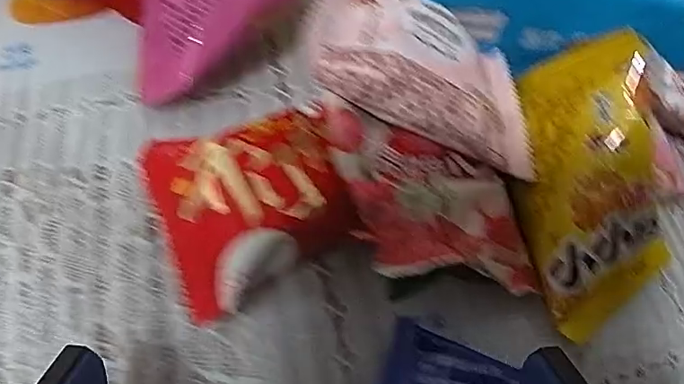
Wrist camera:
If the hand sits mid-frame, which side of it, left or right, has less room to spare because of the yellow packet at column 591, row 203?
right
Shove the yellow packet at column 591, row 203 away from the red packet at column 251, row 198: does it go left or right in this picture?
right
